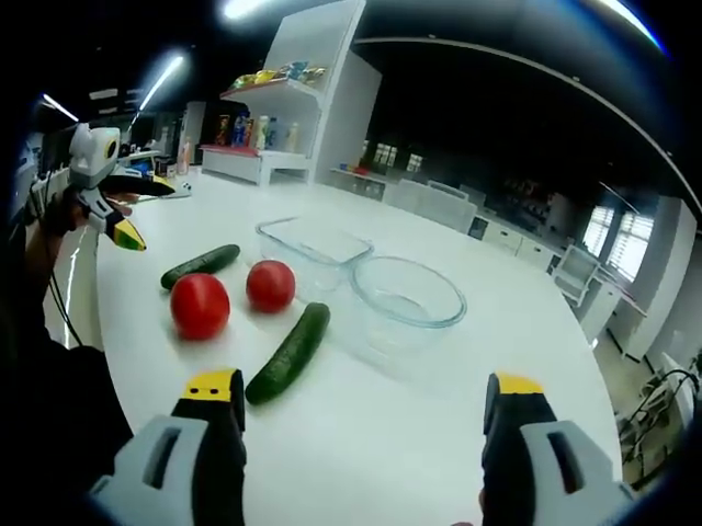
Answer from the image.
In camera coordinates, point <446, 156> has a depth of 328 centimeters.
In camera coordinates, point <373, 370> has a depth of 25 centimeters.
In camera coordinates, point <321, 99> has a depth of 102 centimeters.
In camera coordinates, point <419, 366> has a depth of 27 centimeters.
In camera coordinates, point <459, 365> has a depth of 28 centimeters.
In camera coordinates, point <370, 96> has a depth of 311 centimeters.
